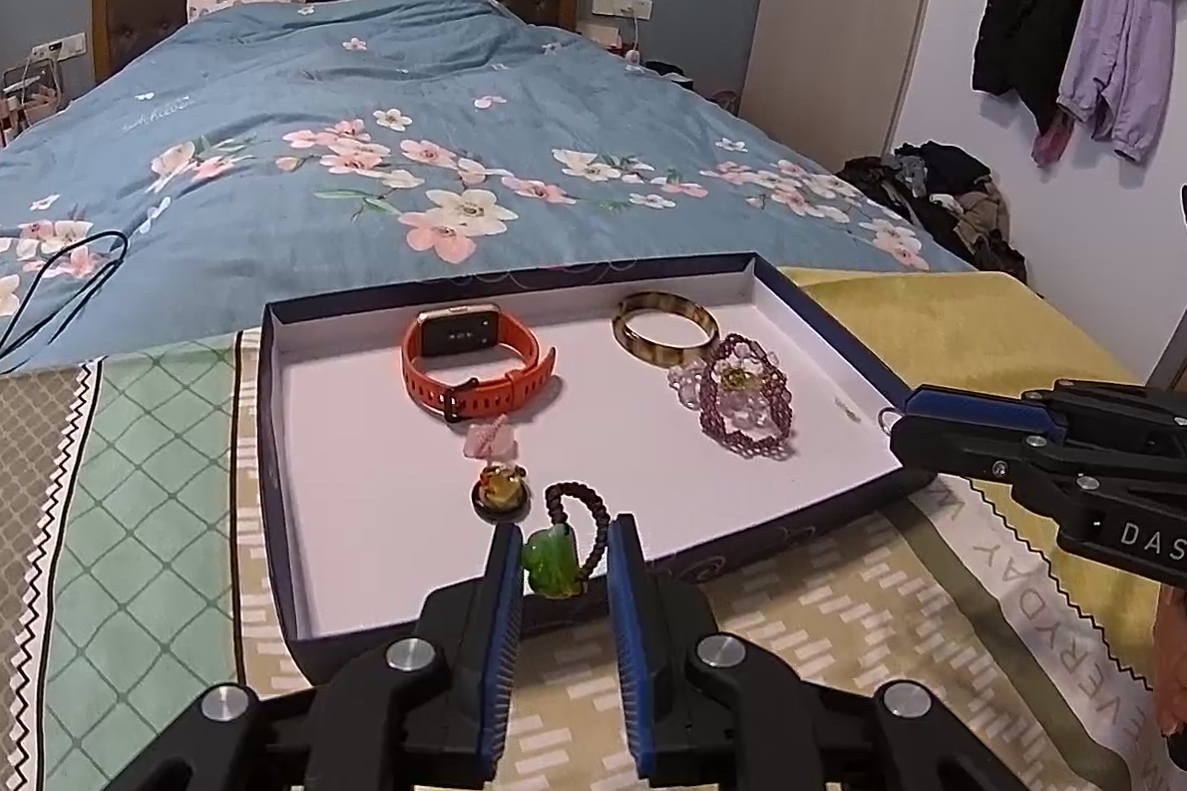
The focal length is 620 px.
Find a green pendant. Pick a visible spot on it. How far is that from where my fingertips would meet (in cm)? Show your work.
Where the fingertips would meet: at (560, 540), depth ≈ 13.1 cm
Green pendant: at (552, 549), depth ≈ 11.9 cm
Forward = object depth - fingertip depth = 11.9 - 13.1 = -1.2 cm
Right of the fingertips ≈ -0.2 cm
Down from the fingertips ≈ -0.1 cm
Distance = √(forward² + right² + down²) = √((-1.2)² + (-0.2)² + (-0.1)²) = 1.2 cm
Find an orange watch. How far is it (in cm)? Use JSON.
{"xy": [468, 328], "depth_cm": 30.4}
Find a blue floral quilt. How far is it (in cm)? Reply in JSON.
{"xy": [280, 153], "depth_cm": 62.4}
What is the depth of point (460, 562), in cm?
21.7
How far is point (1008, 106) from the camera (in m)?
1.308
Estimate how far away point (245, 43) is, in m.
1.367
